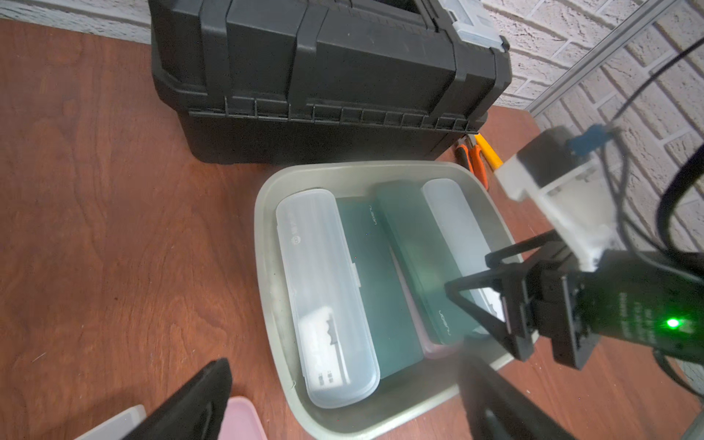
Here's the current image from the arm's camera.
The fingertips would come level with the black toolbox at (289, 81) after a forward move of two hundred millimetres.
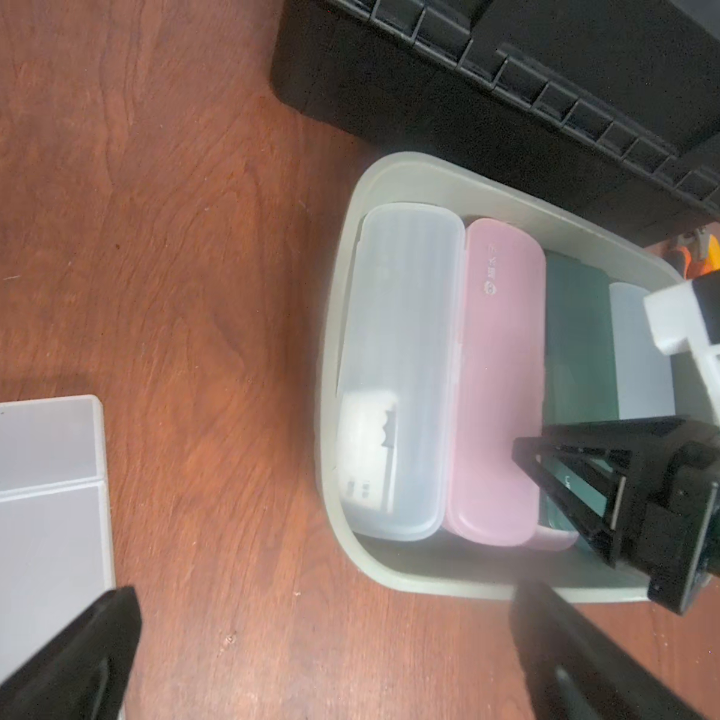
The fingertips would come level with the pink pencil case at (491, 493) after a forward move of one hundred forty-six millimetres.
